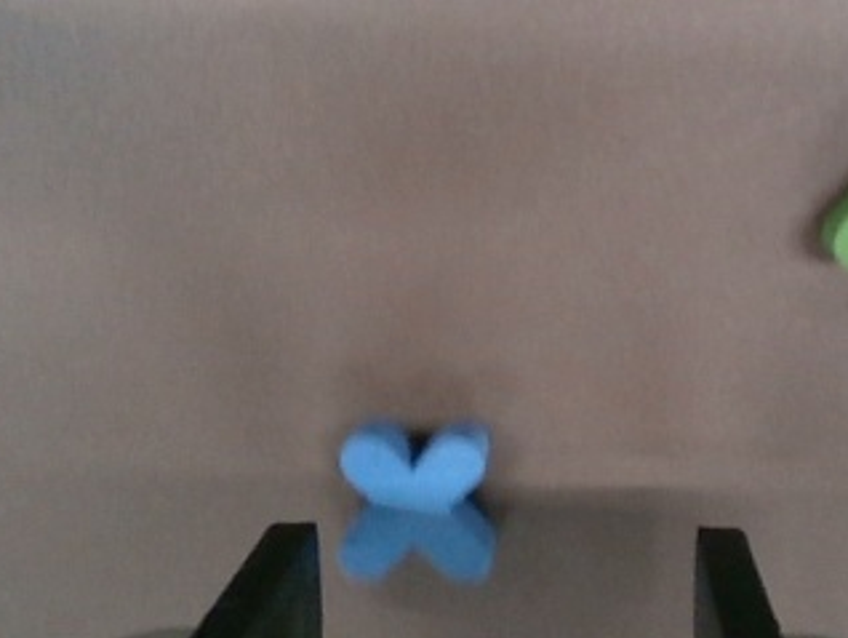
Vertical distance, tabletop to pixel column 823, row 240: 0 millimeters
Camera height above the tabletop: 153 millimeters
